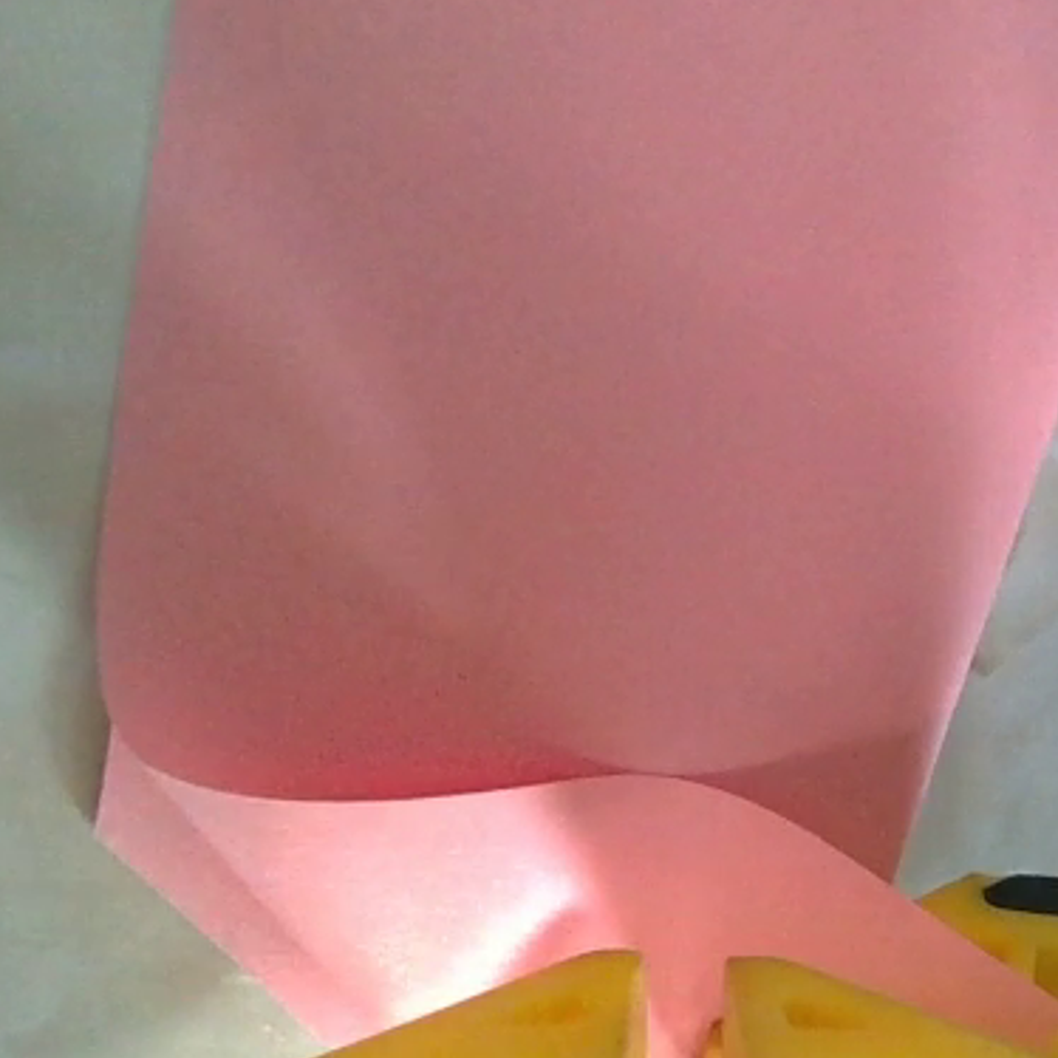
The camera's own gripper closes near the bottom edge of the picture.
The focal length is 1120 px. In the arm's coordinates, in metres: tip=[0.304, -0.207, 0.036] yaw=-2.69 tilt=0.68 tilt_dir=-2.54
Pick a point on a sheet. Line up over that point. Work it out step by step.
Sheet: pixel (643, 343)
Spot straight below the gripper: (555, 894)
Offset right in the image ≈ 0.012 m
Offset up in the image ≈ 0.052 m
Image right, in the arm's axes = (cos(yaw), sin(yaw)) = (cos(-2.69), sin(-2.69)) = (-0.900, -0.436)
Image up, in the arm's axes = (-sin(yaw), cos(yaw)) = (0.436, -0.900)
Move = offset right * image right + offset up * image up = 0.012 * (-0.900, -0.436) + 0.052 * (0.436, -0.900) = (0.012, -0.052) m
Target = tip + move = (0.304, -0.207) + (0.012, -0.052) = (0.316, -0.259) m
Length of the move = sqrt(0.012^2 + (-0.052)^2) = 0.053 m
Lined up to begin with (within 0.02 m)? 0.053 >= 0.02, so no
